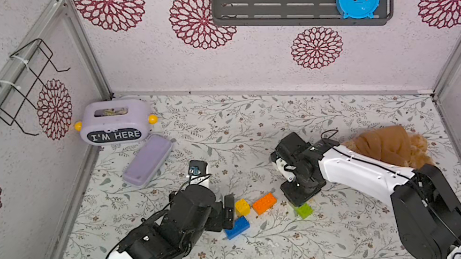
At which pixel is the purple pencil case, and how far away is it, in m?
(143, 166), 1.011 m
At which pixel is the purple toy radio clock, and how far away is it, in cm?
(121, 121), 104.0 cm
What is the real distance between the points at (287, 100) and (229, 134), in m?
0.24
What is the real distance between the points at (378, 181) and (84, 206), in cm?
79.3
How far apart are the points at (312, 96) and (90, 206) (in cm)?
78.6
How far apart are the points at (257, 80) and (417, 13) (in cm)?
55.2
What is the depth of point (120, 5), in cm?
101.5
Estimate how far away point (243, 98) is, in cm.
123.5
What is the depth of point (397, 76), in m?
1.24
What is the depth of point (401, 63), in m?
1.20
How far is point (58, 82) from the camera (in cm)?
99.5
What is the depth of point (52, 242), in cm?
94.8
